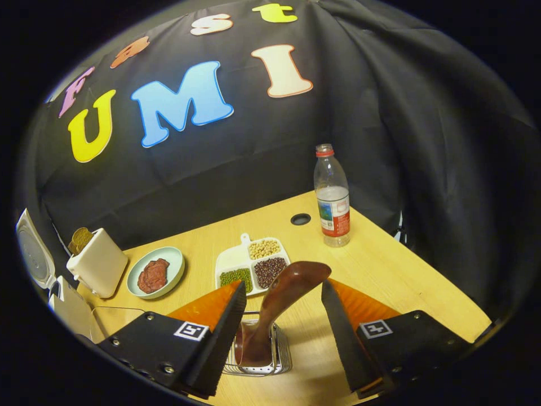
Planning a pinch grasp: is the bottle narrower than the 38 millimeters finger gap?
No.
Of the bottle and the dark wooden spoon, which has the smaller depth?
That would be the dark wooden spoon.
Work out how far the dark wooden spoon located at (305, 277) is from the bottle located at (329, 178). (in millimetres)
About 219 millimeters.
